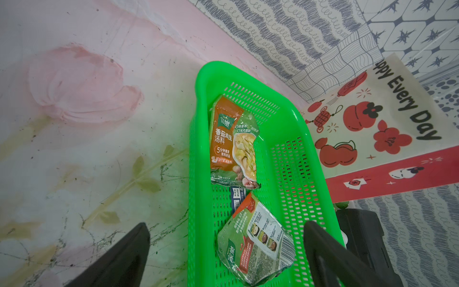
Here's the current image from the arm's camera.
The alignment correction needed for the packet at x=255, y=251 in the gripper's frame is 1.8 inches right and 6.8 inches down.
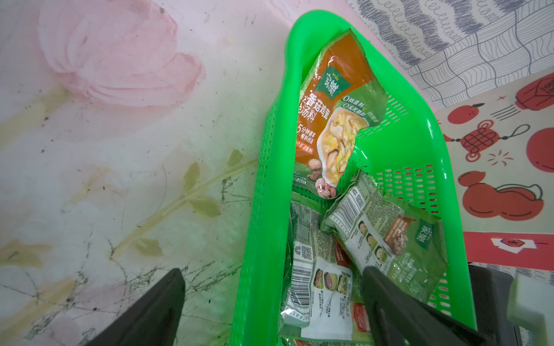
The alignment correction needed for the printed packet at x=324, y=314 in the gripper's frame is 1.9 inches right and 4.5 inches down.
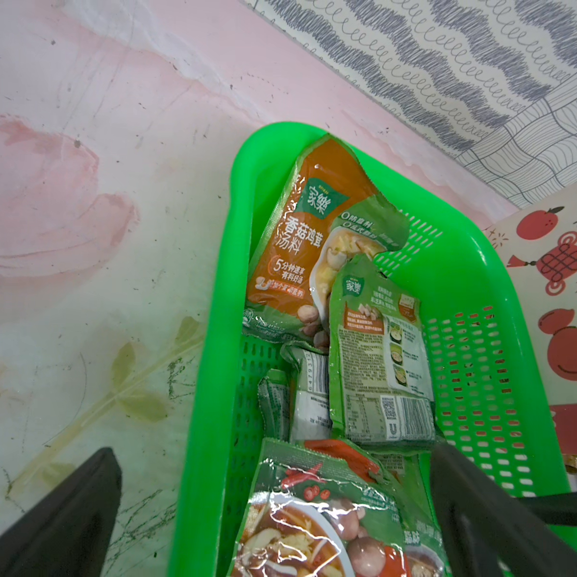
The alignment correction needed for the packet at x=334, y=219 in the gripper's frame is 1.9 inches right and 0.5 inches up.
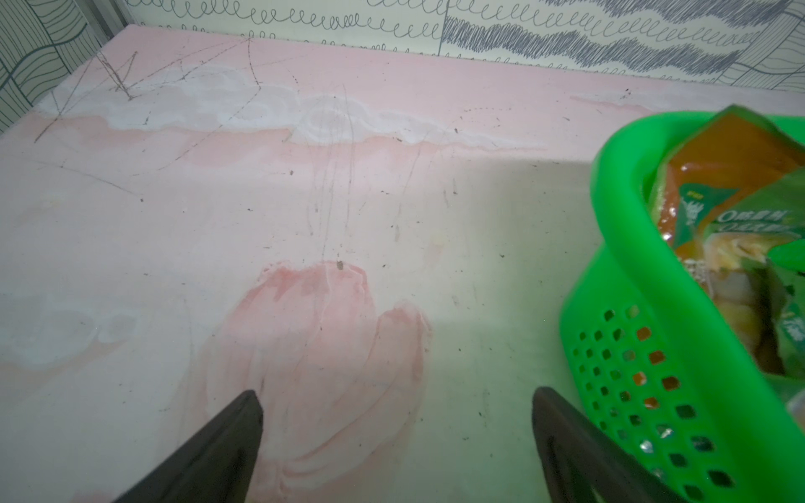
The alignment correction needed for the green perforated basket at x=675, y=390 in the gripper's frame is 3.5 inches right and 0.3 inches up.
